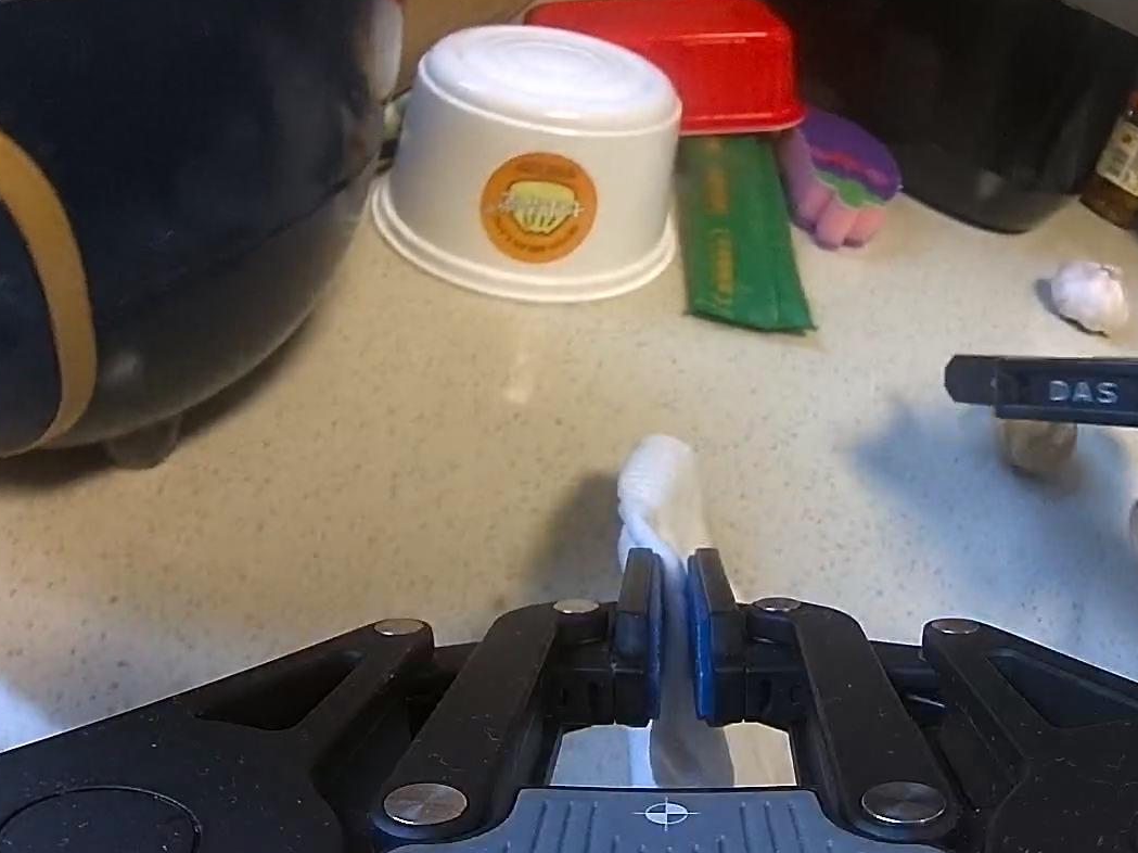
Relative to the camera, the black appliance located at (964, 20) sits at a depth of 46.6 centimetres.
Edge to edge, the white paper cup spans 12.3 centimetres.
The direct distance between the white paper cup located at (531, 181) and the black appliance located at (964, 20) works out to 31.9 centimetres.
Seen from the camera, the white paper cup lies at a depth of 32.3 centimetres.
